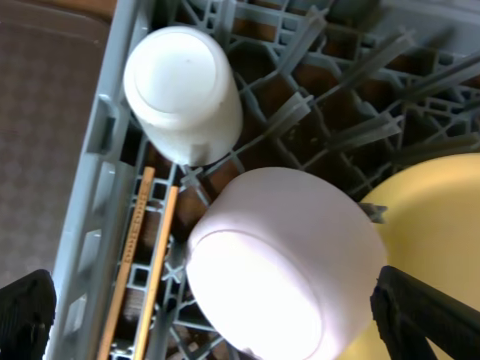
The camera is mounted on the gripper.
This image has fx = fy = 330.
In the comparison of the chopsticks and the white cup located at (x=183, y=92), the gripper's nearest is the white cup.
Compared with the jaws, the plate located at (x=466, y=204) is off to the right.
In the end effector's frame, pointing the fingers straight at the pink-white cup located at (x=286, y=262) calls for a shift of 0.036 m to the right and 0.027 m down.
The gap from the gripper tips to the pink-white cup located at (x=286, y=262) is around 0.067 m.
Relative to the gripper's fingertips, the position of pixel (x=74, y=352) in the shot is lower.
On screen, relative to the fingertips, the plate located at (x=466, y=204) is higher.
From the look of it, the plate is 0.181 m from the camera.
